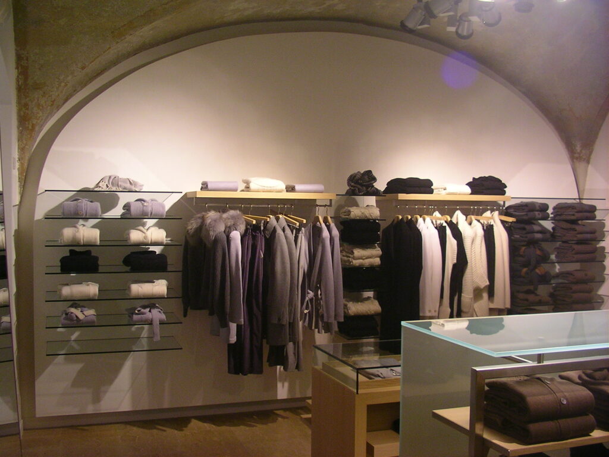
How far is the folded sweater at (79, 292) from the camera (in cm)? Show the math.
Edges: (59, 292), (98, 290)
True size ≈ 25.2 cm
Size in pixels = √((98 - 59)² + (292 - 290)²) = 39 px
Focal length ≈ 670 px
Distance from the camera = focal length × true size / size in pixels = 670 × 25.2 / 39 = 432.9 cm
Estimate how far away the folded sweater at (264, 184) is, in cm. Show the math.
Edges: (243, 184), (285, 184)
True size ≈ 30.7 cm
Size in pixels = 285 - 243 = 42 px
Distance from the camera = focal length × true size / size in pixels = 670 × 30.7 / 42 = 489.7 cm
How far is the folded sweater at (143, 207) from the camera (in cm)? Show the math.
Edges: (122, 208), (166, 208)
True size ≈ 28.8 cm
Size in pixels = 166 - 122 = 44 px
Distance from the camera = focal length × true size / size in pixels = 670 × 28.8 / 44 = 438.5 cm
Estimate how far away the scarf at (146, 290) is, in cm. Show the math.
Edges: (128, 289), (167, 288)
True size ≈ 27.5 cm
Size in pixels = √((167 - 128)² + (289 - 288)²) = 39 px
Distance from the camera = focal length × true size / size in pixels = 670 × 27.5 / 39 = 472.4 cm
